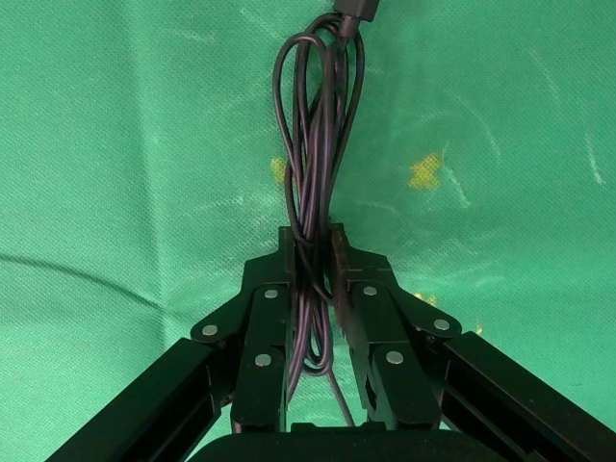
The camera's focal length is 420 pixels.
What's the distance to the spot at (122, 122) from the camera position? Answer: 158 millimetres
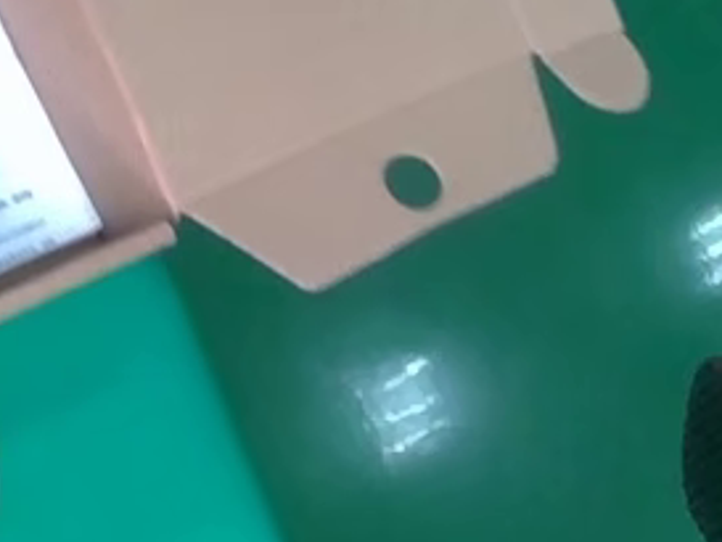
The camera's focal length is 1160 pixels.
What's the distance to the spot at (268, 257) from the camera position? Answer: 407 millimetres
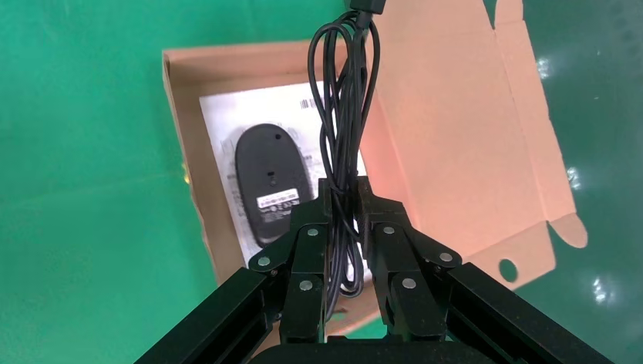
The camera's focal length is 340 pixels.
What's the distance to the white printed sheet near (224, 119) from the camera position? Answer: 310 millimetres
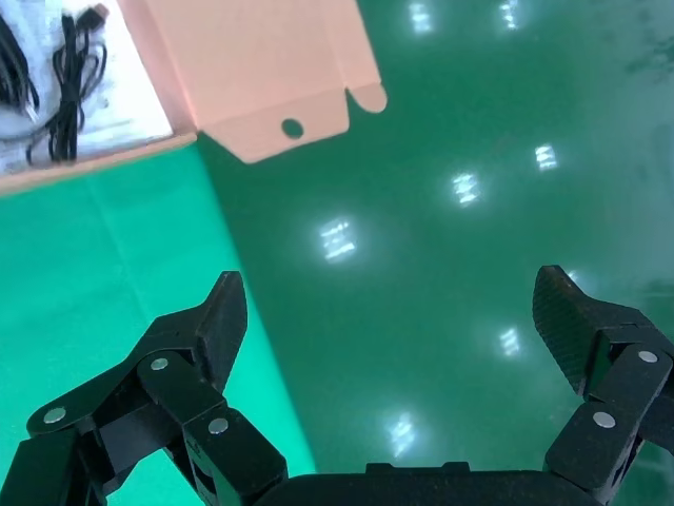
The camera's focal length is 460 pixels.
What's the distance to the box near (46, 174) from the camera position? Answer: 368 millimetres
